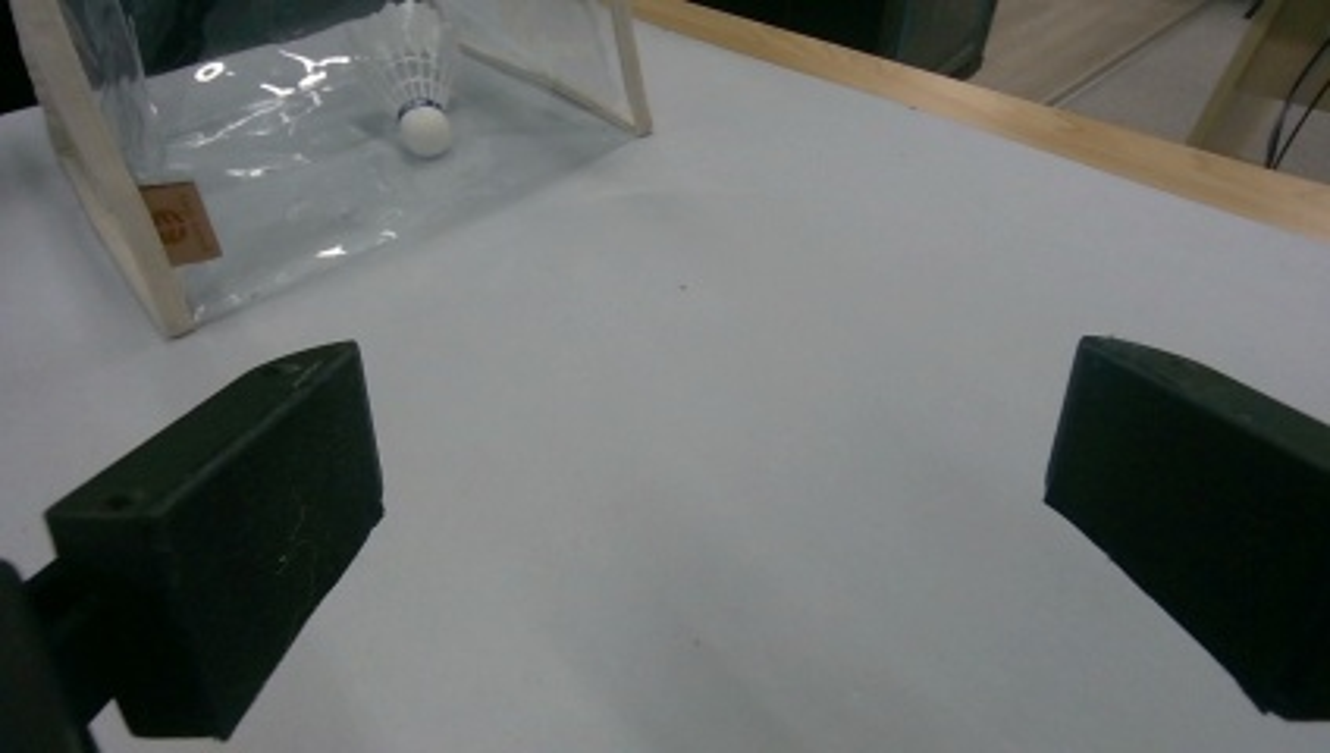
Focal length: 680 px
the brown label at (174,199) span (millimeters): 29
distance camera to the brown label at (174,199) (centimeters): 24.7
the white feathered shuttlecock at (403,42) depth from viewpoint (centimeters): 45.5
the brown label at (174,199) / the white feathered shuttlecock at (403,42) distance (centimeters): 26.2
